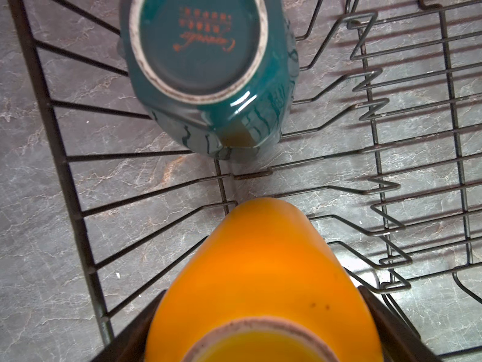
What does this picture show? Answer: It shows a dark wire dish rack on a grey marbled surface, with an upside-down teal mug or cup in it and a glossy orange object in the foreground.
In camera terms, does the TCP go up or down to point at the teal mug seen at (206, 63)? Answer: up
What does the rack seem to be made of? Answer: The rack seems to be made of dark metal wire.
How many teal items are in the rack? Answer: There is one teal item in the rack.
